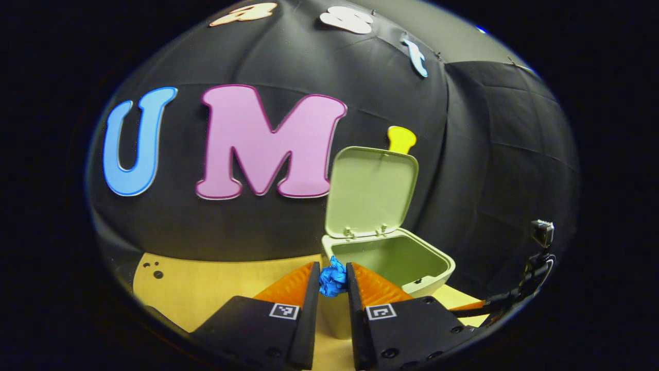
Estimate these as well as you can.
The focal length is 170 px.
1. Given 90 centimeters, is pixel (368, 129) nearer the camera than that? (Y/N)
Y
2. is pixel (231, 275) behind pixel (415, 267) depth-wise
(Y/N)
Y
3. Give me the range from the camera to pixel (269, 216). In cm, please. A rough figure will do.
roughly 42 centimeters
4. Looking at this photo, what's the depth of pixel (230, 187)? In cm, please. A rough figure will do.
roughly 34 centimeters
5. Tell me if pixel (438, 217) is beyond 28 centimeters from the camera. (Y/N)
Y
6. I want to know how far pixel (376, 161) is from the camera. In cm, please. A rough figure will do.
roughly 28 centimeters
